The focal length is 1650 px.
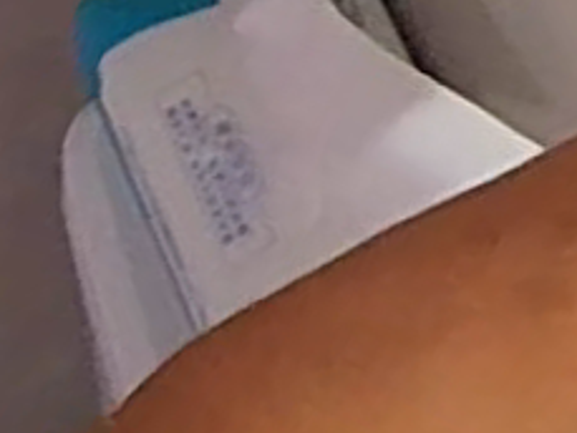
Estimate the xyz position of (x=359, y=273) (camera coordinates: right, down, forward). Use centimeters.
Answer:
(1.3, 1.0, 30.4)

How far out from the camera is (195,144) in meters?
0.485

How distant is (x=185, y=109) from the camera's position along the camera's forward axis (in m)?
0.488

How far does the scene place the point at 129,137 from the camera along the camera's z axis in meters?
0.513

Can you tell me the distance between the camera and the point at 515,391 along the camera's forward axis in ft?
0.907

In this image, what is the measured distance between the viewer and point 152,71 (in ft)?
1.643

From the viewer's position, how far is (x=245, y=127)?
1.574 feet

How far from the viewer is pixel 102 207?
55.4cm

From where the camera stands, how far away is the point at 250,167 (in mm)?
478

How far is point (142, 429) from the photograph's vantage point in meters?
0.321
